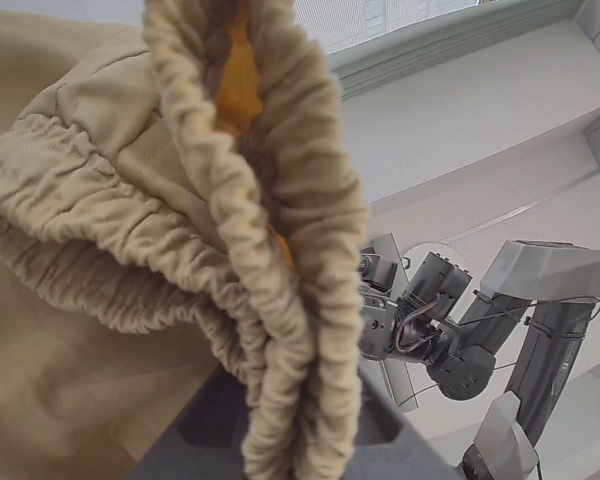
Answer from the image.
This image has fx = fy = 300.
measured depth of point (x=465, y=170) (m)	1.94
sensor-to-point (x=468, y=184) distance (m)	2.42
point (x=551, y=165) depth (from camera) (m)	2.27
depth of point (x=409, y=243) (m)	2.54
